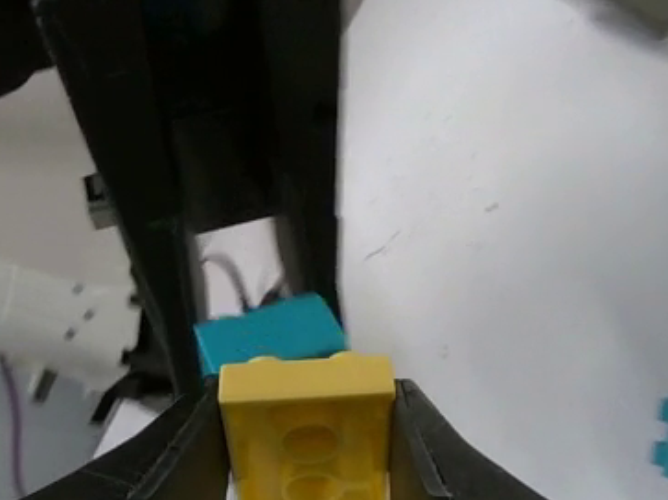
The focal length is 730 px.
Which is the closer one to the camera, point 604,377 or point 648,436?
point 648,436

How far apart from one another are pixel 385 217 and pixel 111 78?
389 millimetres

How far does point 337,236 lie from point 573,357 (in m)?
0.208

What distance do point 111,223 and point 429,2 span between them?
0.432 m

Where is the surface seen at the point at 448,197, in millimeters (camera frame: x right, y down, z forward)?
(76, -35, 487)

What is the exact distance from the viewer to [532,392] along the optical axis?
37.3cm

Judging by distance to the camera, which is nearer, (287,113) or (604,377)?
(287,113)

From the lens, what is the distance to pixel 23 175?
76.2 centimetres

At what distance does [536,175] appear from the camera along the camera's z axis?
420 mm

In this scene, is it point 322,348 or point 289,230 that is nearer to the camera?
point 322,348

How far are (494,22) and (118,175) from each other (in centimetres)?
38.6

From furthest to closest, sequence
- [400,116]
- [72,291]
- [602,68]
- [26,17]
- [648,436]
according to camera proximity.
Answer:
[400,116] > [72,291] > [602,68] > [648,436] > [26,17]

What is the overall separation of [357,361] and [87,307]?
0.413 m

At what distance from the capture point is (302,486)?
0.140 m

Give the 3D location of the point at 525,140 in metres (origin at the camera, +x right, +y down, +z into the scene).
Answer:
(0.115, -0.065, 0.438)

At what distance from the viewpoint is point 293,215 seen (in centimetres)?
19.5

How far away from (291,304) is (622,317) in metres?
0.218

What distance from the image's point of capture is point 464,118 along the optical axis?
1.638 ft

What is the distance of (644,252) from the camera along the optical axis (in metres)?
0.340

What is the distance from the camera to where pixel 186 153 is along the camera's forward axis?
21.5cm

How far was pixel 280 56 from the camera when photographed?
0.183 metres

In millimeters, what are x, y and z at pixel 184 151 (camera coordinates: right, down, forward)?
(-44, -29, 215)

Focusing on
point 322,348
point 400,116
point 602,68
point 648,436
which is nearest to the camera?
point 322,348
